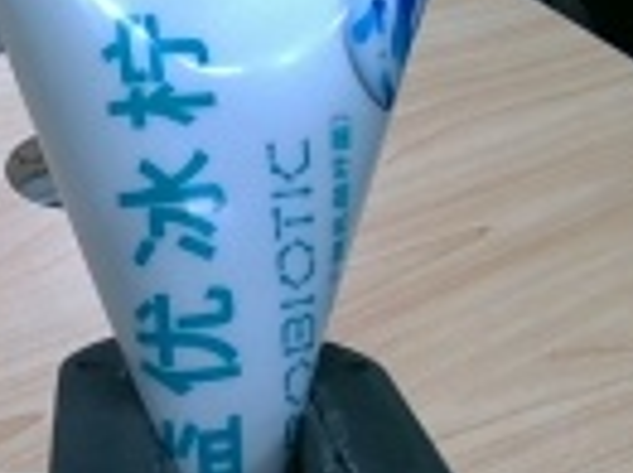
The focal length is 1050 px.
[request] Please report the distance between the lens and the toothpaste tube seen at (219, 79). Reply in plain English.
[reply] About 7.3 cm.
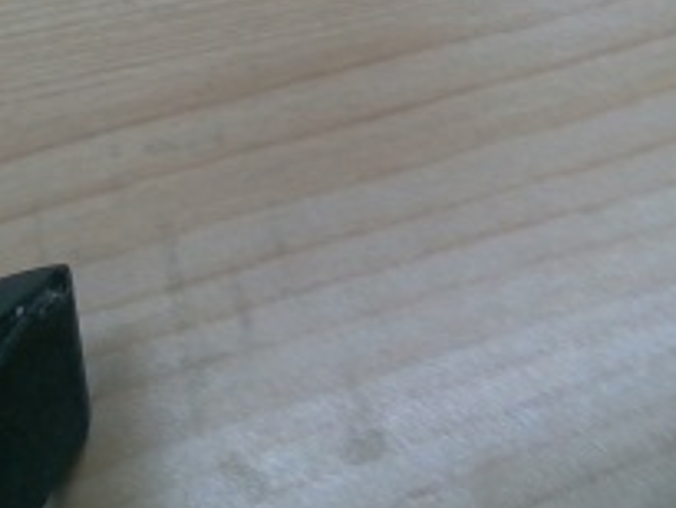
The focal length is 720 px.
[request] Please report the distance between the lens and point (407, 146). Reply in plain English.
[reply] About 11.6 cm.
